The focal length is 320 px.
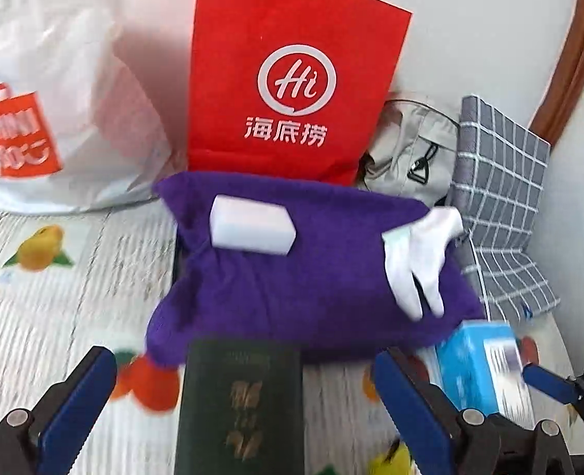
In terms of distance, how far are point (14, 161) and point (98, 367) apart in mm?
267

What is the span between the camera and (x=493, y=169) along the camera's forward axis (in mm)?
380

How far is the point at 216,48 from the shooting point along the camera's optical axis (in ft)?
0.904

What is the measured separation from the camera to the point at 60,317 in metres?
0.226

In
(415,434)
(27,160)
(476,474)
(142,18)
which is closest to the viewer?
(476,474)

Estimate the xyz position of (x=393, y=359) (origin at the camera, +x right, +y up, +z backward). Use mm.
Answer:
(36, -41, -99)

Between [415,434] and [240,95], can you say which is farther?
[240,95]

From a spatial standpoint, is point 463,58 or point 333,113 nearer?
point 333,113

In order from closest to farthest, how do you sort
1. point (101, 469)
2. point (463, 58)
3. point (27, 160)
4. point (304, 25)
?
1. point (101, 469)
2. point (27, 160)
3. point (304, 25)
4. point (463, 58)

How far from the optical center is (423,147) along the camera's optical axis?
1.381ft

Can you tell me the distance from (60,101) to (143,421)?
0.268 metres

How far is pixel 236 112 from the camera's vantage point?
0.333 metres

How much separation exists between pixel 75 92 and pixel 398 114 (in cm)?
38.4

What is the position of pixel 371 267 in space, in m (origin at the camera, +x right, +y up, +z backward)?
(0.095, -0.034, -0.369)

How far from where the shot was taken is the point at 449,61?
440 mm

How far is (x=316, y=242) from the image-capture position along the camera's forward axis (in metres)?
0.371

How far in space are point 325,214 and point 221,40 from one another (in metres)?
0.242

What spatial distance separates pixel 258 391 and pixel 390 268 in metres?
0.218

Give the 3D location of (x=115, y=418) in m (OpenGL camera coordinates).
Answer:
(-0.133, -0.140, -0.189)

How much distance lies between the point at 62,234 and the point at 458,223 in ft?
1.425

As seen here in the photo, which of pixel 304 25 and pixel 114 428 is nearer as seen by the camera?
pixel 114 428

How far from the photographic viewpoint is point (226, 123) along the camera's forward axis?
1.126 feet

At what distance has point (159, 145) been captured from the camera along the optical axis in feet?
1.108
